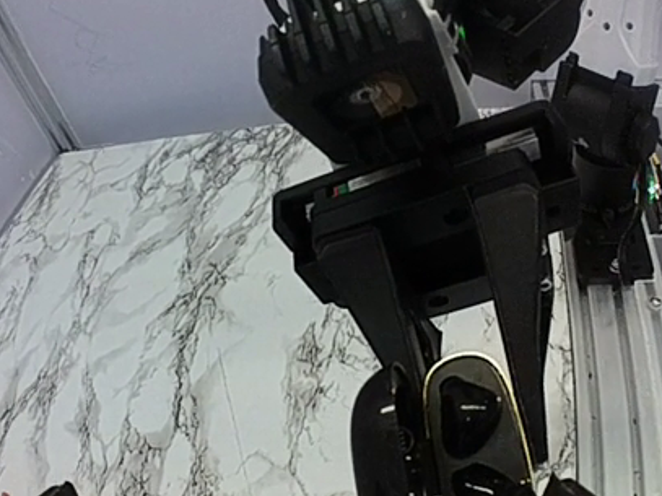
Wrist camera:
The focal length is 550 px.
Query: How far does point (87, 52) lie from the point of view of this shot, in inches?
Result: 28.0 inches.
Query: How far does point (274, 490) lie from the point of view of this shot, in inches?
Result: 14.6 inches.
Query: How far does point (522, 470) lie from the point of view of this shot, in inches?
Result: 4.6 inches.
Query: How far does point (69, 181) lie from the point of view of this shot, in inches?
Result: 28.5 inches.
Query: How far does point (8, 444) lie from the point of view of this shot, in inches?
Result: 17.4 inches.
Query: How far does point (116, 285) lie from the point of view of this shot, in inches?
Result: 21.8 inches.
